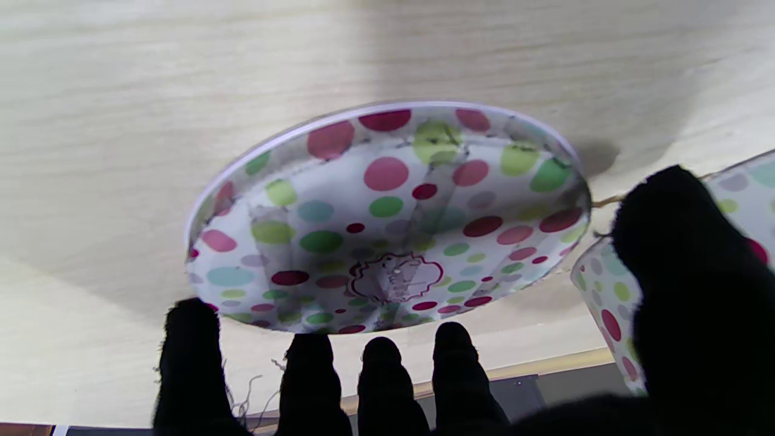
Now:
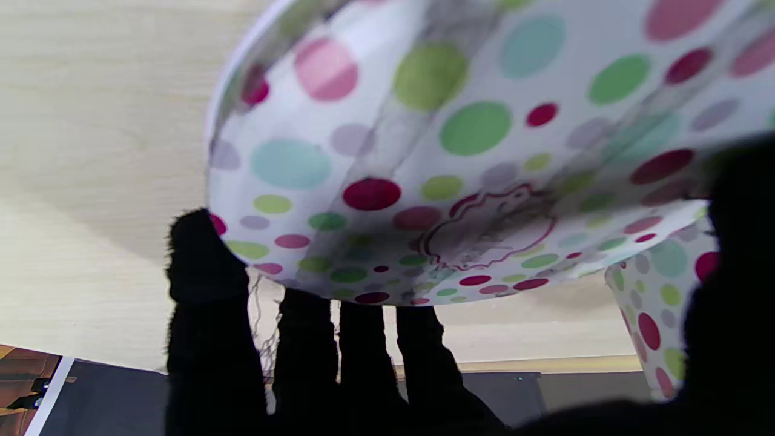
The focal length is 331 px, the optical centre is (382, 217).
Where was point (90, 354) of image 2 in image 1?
[87, 419]
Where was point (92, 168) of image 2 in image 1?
[107, 249]
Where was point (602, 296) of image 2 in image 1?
[572, 296]
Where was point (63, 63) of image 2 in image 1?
[88, 175]
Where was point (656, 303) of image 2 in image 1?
[612, 299]
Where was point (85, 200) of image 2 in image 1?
[97, 276]
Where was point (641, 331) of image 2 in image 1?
[605, 325]
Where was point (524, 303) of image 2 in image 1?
[507, 311]
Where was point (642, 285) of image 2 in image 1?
[599, 285]
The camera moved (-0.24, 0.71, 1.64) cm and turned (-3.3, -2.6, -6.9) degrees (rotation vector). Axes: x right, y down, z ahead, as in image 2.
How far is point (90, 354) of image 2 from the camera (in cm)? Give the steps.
Same point in image 1: (87, 419)
Lens distortion: small
Without the rotation = (87, 419) rotated by (3.3, 2.6, 6.9) degrees = (102, 354)
Disparity in x = 102 − 90 = 12 px
Pixels from centre = 102 − 382 = -280 px
Depth = (focal length × move right − pixels from centre × move ahead) / disparity = (331 × (-0.24) − (-280) × 1.64) / 12 = (-79.44 − (-459.2)) / 12 = 379.76 / 12 = 31.6 cm
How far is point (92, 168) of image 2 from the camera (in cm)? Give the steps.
Same point in image 1: (107, 249)
Lens distortion: small
Without the rotation = (107, 249) rotated by (3.3, 2.6, 6.9) degrees = (131, 198)
Disparity in x = 131 − 92 = 39 px
Pixels from centre = 131 − 382 = -251 px
Depth = (focal length × move right − pixels from centre × move ahead) / disparity = (331 × (-0.24) − (-251) × 1.64) / 39 = (-79.44 − (-411.64)) / 39 = 332.2 / 39 = 8.5 cm
